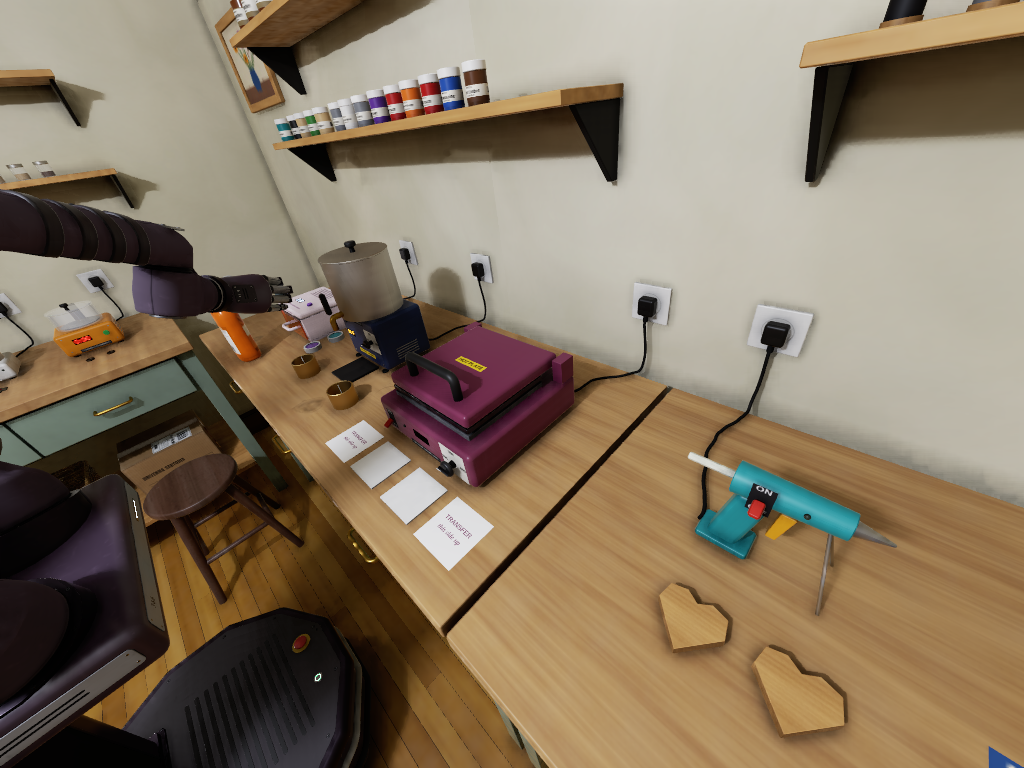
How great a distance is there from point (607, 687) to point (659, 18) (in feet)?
3.031

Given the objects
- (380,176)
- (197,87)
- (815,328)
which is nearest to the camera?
(815,328)

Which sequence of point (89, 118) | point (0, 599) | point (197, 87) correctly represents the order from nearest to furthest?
point (0, 599) < point (89, 118) < point (197, 87)

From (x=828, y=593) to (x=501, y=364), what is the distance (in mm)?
586

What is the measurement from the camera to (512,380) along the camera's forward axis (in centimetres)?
69.5

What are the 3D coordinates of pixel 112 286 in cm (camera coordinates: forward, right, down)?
(168.7, -179.9, -43.9)

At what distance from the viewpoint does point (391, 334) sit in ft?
3.291

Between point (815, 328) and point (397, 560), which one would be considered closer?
point (397, 560)

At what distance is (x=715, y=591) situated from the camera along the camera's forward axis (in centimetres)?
49.2

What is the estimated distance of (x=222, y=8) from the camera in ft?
4.841

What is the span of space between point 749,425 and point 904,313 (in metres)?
0.278

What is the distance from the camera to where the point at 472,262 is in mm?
1164

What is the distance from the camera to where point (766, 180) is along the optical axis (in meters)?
0.581

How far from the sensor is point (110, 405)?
1326 millimetres

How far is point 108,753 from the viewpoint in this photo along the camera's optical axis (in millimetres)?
768

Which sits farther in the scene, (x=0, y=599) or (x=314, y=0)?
(x=314, y=0)

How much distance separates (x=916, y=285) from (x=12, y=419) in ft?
7.380

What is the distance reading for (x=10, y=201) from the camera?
37.6cm

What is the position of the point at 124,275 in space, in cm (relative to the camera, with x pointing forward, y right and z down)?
(170.9, -176.8, -49.5)

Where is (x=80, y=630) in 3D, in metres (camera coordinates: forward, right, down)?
(0.490, -0.565, 0.323)

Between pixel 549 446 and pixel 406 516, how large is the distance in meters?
0.292

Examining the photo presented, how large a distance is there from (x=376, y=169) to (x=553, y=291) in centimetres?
81.1

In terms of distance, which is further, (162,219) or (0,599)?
(162,219)
